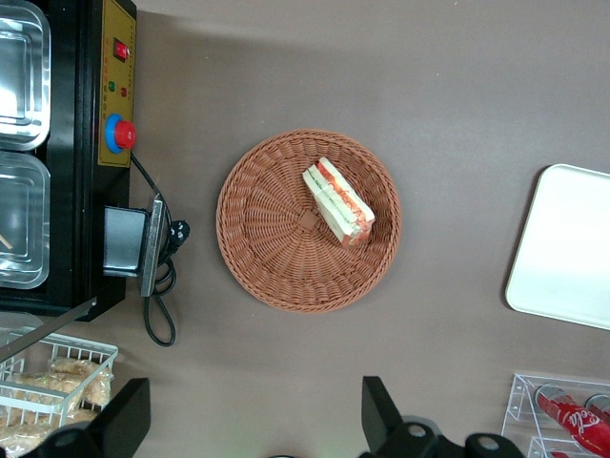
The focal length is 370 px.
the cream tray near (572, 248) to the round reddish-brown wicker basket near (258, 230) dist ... 21.5 in
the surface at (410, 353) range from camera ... 26.4 in
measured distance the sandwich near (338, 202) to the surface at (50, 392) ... 19.7 in
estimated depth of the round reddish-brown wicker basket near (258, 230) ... 24.4 in
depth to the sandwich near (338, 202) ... 21.0 in
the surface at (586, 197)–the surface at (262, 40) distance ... 23.9 in
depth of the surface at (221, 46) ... 23.5 in
